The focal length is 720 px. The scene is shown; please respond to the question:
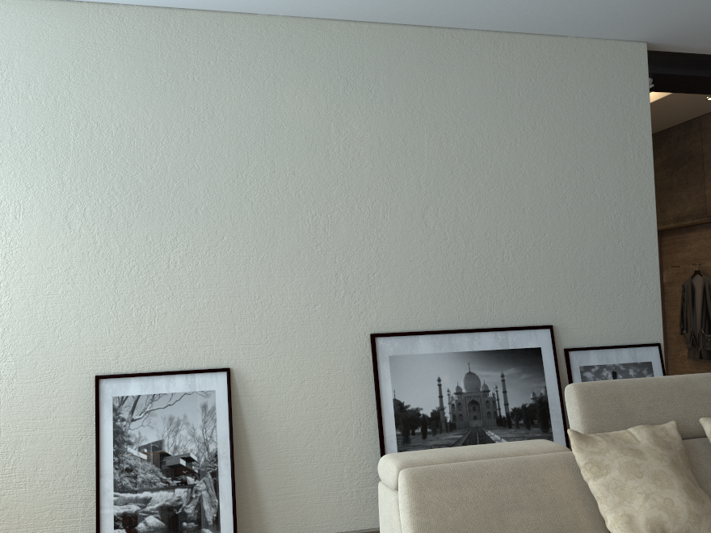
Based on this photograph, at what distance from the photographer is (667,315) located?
24.4ft

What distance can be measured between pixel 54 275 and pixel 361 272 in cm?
167

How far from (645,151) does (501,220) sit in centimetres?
116

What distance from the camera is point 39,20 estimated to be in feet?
12.6

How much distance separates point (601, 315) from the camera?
4573 millimetres

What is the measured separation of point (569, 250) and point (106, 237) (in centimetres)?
278

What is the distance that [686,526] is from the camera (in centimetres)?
248

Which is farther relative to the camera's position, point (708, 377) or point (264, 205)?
point (264, 205)

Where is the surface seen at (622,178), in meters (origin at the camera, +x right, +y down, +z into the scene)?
(1.75, -0.58, 4.68)

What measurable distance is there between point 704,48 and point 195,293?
382cm

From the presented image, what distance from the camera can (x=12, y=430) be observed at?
367cm

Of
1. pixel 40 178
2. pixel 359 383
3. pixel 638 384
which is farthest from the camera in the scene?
pixel 359 383

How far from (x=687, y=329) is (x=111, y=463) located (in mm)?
5665

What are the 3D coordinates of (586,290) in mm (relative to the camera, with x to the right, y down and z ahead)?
(1481, 153, 4560)

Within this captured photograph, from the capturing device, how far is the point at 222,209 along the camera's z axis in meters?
4.02

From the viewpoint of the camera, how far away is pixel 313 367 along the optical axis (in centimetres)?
409

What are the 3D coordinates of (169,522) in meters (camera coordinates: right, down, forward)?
(-0.96, 1.32, 3.69)

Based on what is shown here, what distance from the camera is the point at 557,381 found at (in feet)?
14.4

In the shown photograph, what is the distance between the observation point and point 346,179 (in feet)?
13.8

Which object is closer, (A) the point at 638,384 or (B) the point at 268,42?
(A) the point at 638,384

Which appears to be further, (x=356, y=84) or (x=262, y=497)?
(x=356, y=84)

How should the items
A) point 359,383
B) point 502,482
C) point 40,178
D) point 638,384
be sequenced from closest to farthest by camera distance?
point 502,482
point 638,384
point 40,178
point 359,383

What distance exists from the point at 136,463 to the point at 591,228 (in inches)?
121
